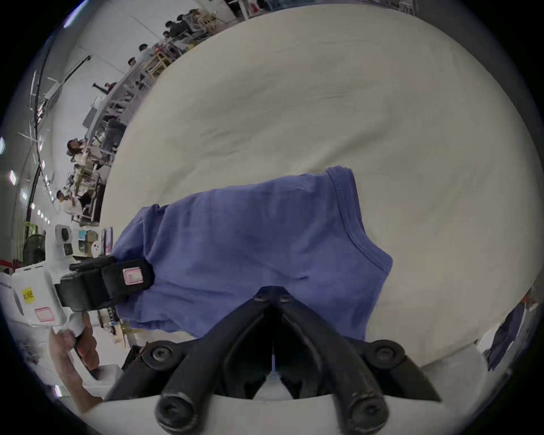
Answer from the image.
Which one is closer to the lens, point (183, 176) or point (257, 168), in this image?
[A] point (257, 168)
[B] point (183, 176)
A
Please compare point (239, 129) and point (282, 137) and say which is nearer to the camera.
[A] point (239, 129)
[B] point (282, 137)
B
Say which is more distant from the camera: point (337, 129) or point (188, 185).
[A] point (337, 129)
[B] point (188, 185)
B
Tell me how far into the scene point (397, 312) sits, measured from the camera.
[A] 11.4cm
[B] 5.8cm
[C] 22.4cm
A
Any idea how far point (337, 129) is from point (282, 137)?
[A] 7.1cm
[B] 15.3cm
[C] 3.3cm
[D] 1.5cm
A
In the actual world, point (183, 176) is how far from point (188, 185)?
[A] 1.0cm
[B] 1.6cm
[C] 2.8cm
C
